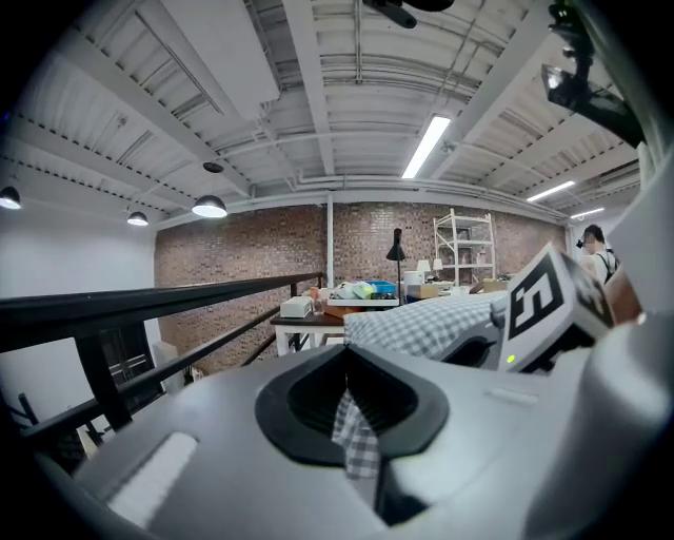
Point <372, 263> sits 3.04 meters from the camera.
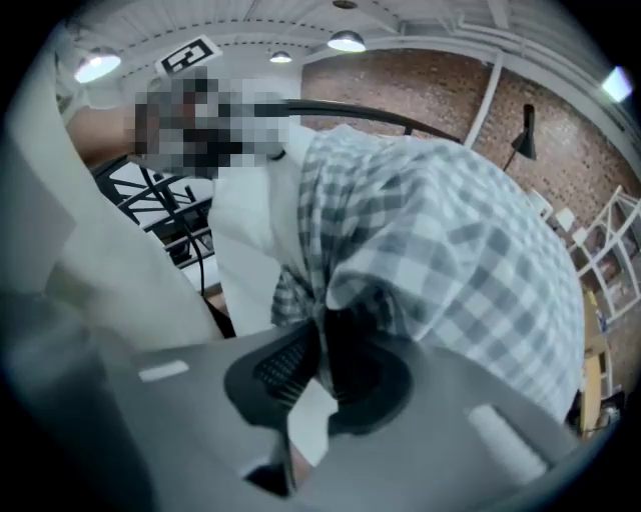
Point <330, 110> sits 0.63 meters from the camera.
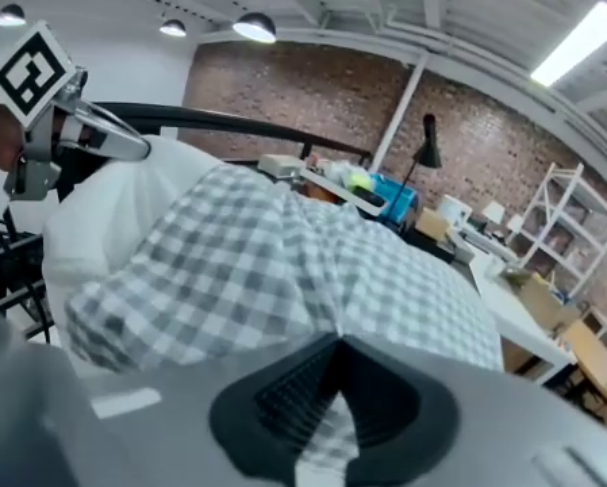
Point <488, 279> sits 0.71 meters from the camera.
